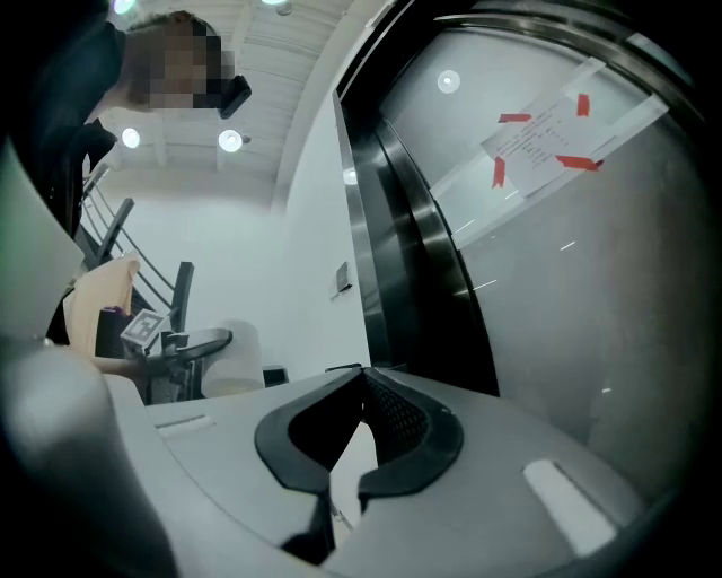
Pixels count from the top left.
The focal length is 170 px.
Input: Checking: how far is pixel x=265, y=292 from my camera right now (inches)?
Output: 120.2 in
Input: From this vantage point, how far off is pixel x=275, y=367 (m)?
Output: 1.900 m
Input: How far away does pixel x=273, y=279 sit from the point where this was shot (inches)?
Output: 125.4 in
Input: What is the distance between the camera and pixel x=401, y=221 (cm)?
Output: 51.1 cm
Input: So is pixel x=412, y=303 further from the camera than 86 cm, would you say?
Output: No
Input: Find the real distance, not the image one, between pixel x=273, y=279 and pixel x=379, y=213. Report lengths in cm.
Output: 328.0 cm
